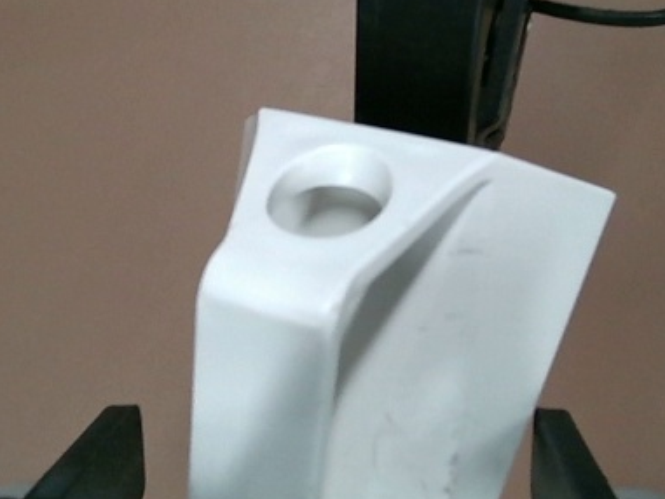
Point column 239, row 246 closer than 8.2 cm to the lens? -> No
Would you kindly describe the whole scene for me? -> A smooth white object with angled faces and a hole in its top fills the middle of the view, in front of a plain brownish background. A dark upright piece stands behind it near the top edge, with a black cable at the upper right. Two dark, pointed gripper fingers show at the lower left and lower right.
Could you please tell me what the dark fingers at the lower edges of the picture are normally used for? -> They are normally used for gripping and holding objects.
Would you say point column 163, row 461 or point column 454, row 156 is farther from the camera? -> point column 163, row 461
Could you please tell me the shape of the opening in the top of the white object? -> The opening is round, and it looks oval from this angle.
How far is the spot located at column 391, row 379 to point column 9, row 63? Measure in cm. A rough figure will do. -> 59
